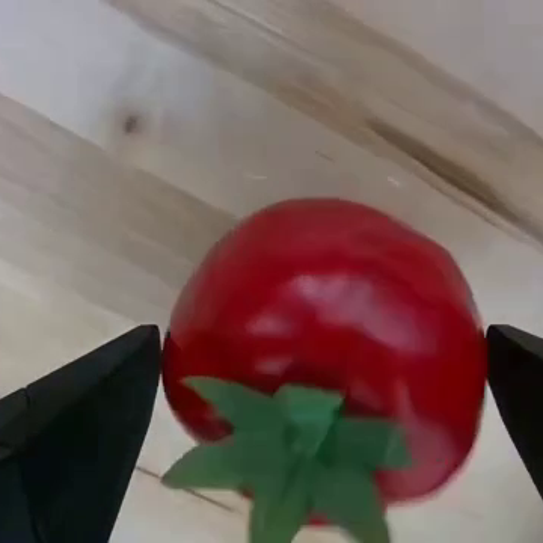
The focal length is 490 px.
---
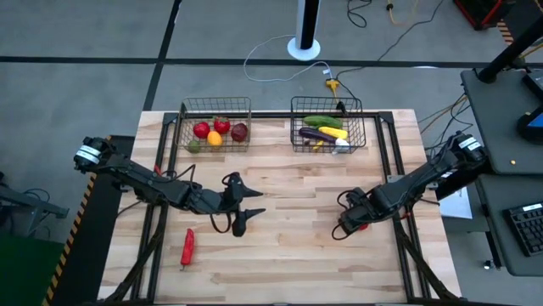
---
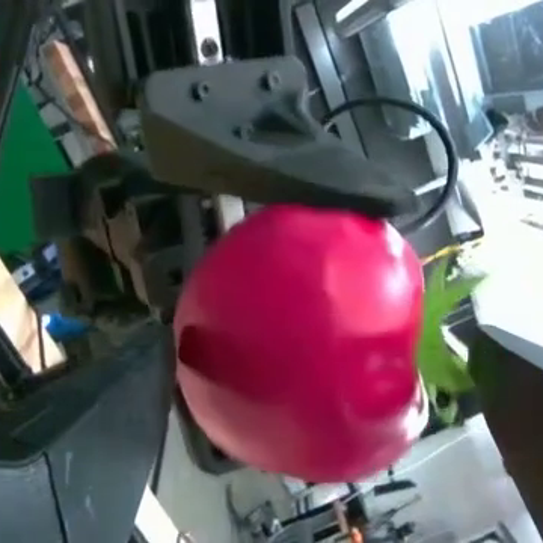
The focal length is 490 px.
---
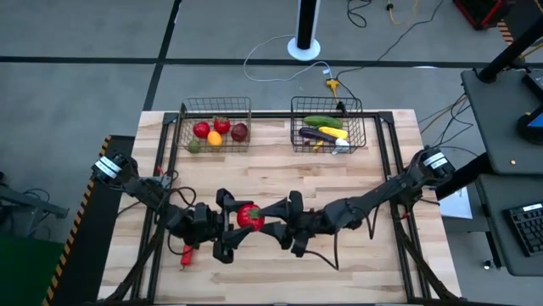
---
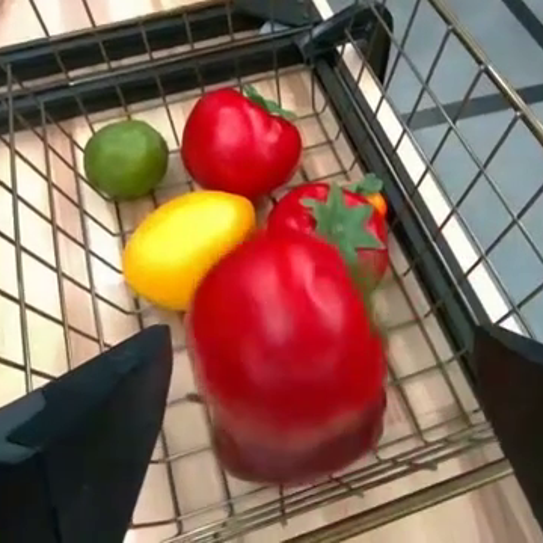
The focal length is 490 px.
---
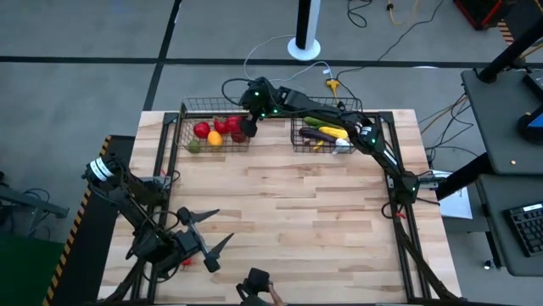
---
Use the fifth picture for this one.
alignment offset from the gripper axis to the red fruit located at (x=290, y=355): Left 10mm and down 35mm.
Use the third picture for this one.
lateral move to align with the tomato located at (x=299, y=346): Left 9mm.
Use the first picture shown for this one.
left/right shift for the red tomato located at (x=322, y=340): Left 5mm.
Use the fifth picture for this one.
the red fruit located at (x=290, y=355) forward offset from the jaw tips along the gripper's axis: 57mm.
